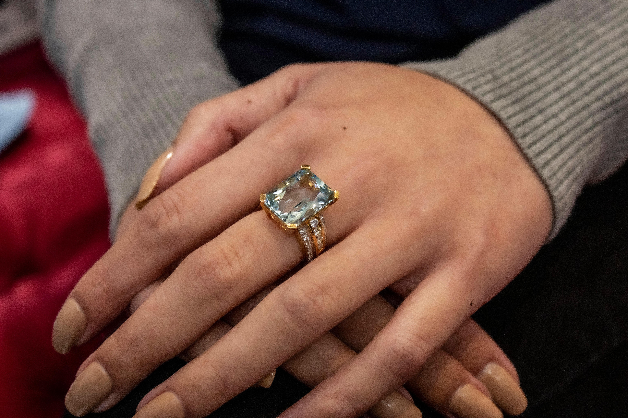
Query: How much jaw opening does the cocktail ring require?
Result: Probably around 1.9 centimetres.
